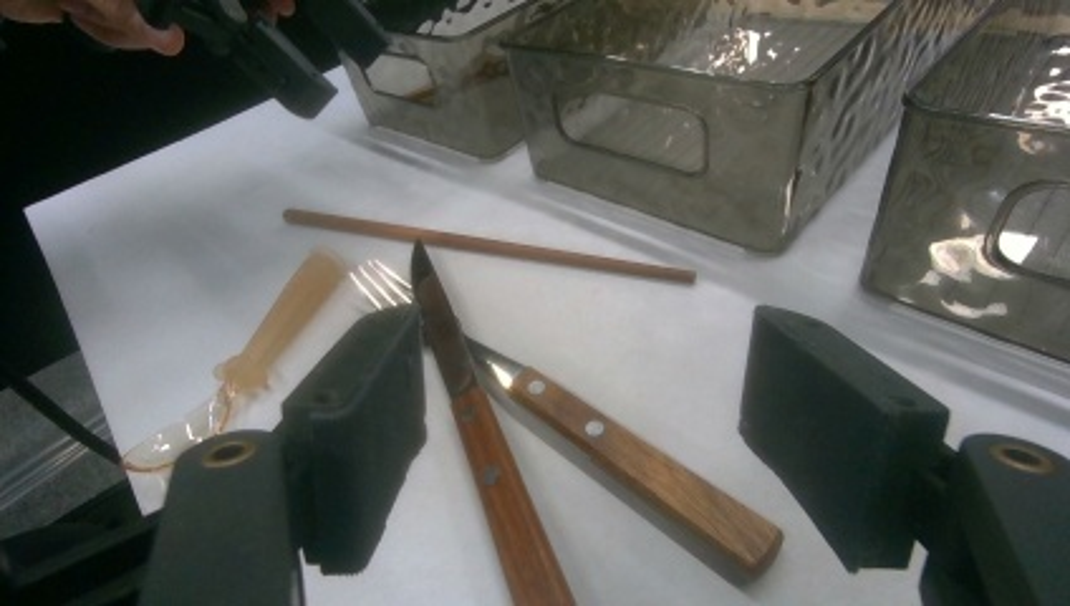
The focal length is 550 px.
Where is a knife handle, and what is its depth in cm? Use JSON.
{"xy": [738, 536], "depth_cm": 14.7}
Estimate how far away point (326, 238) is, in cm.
31.5
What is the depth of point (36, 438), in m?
1.13
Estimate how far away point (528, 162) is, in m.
0.33
